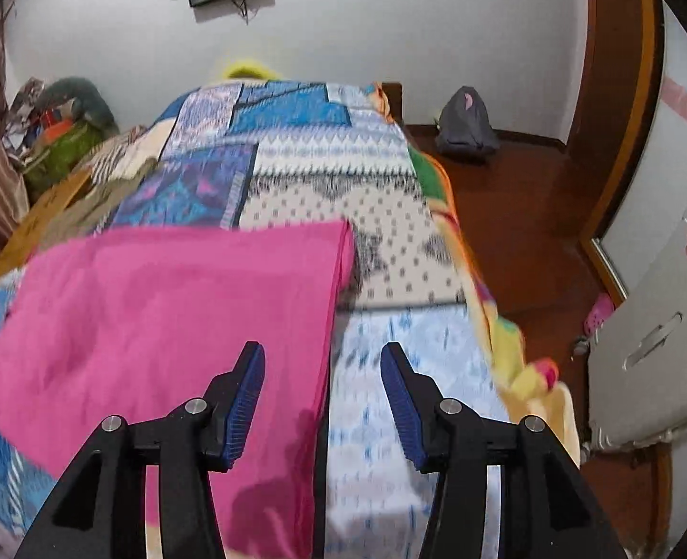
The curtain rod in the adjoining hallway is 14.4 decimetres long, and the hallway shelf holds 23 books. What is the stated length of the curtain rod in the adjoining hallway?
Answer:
The curtain rod is stated to be 14.4 decimetres long.
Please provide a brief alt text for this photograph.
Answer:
Two black grippers are positioned in front of a bed in a room with a reddish-brown floor.
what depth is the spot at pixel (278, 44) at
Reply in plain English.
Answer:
1.117 m.
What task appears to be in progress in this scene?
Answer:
The grippers appear to be folding or spreading out a piece of fabric.
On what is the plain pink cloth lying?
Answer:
On the patterned patchwork bed cover.
